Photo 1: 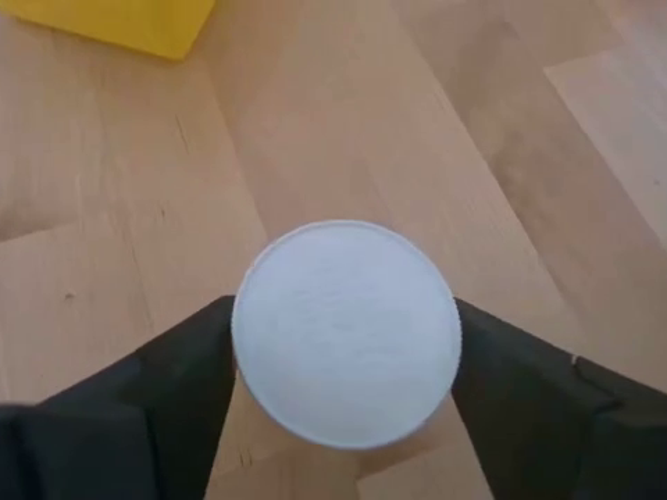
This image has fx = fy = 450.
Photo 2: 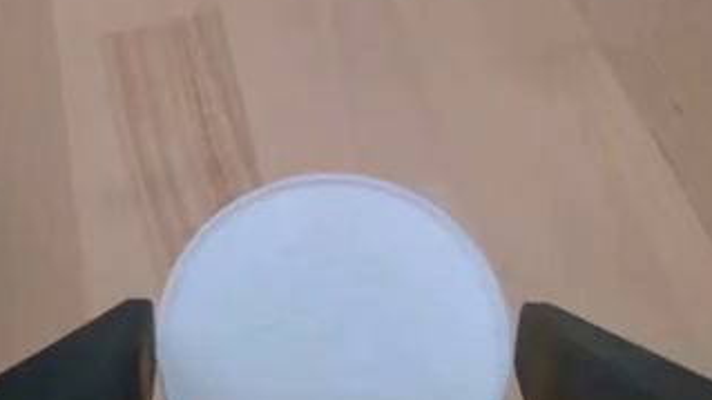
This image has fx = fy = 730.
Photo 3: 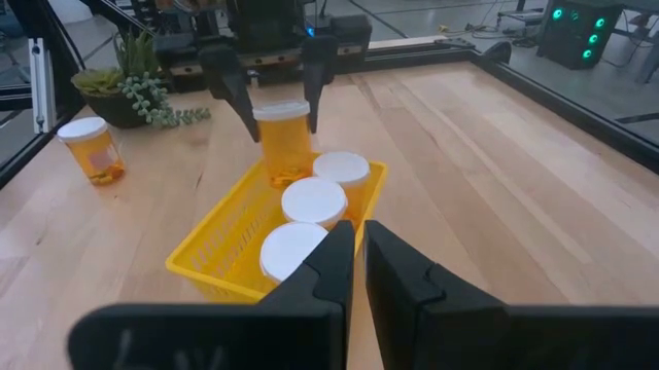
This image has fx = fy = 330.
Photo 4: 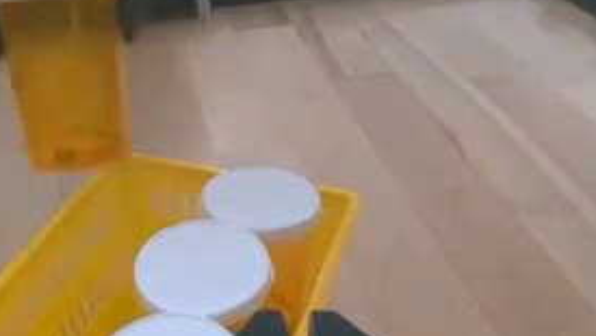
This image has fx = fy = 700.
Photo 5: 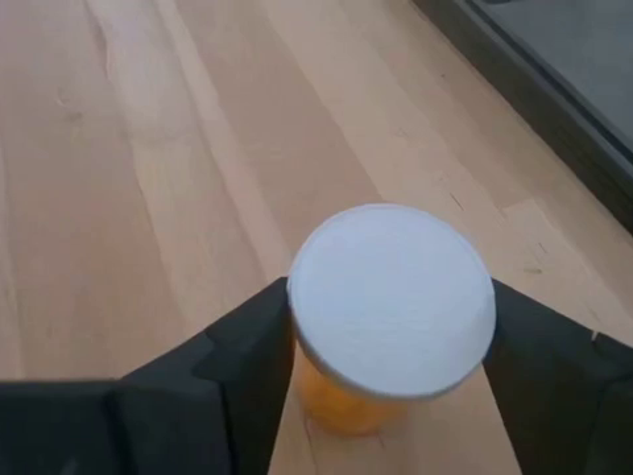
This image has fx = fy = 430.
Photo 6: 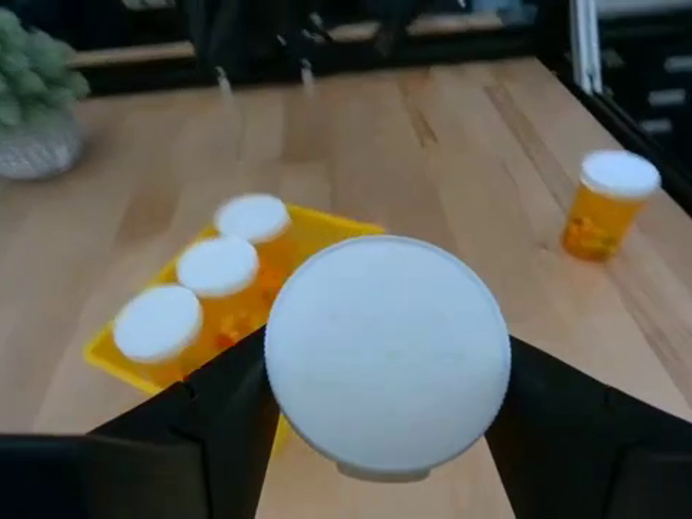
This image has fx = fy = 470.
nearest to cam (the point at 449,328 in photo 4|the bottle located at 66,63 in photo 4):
bottle located at 66,63 in photo 4
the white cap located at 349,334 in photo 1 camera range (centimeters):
9.7
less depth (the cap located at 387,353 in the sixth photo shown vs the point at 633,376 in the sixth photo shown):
cap located at 387,353 in the sixth photo shown
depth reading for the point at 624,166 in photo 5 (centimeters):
20.0
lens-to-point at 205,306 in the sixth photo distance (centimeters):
23.8
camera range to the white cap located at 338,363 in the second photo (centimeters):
10.3
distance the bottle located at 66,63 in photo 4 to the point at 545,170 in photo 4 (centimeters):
27.9
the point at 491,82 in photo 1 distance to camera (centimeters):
21.5
